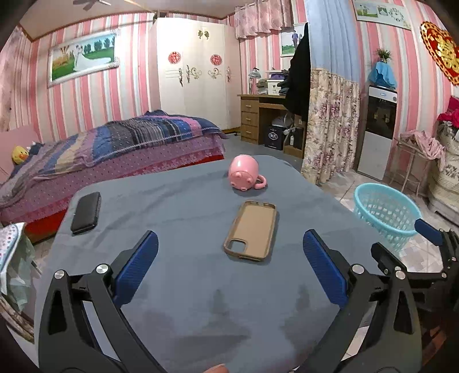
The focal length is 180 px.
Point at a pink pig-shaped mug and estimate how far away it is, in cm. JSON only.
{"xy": [244, 174], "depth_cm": 42.7}
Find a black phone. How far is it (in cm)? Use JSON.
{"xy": [86, 212], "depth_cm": 34.0}
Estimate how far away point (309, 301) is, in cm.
18.9
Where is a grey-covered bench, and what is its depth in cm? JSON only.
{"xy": [178, 301], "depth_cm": 19.9}
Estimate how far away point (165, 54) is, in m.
2.010
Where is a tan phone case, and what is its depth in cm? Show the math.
Pixel: (251, 231)
Edges: (231, 225), (275, 236)
Span in pixels = sqrt((275 - 231)^2 + (236 - 225)^2) = 45 px
True span: about 8.4 cm
Distance from the camera = focal length * true span / span in pixels = 180 * 8.4 / 45 = 33.6 cm
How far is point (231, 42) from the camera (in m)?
2.526
